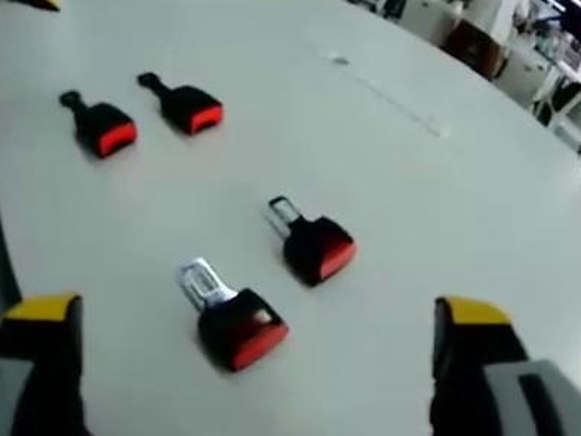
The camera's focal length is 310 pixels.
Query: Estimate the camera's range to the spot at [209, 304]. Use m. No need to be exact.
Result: I'd say 0.23 m.
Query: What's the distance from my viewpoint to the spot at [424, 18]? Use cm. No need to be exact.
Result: Looks like 271 cm.
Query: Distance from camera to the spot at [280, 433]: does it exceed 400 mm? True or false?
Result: False
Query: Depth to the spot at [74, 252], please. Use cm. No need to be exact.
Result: Depth: 22 cm.
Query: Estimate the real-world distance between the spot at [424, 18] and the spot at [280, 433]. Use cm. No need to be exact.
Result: ~371 cm
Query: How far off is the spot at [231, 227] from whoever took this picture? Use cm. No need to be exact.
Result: It's roughly 28 cm from the lens.
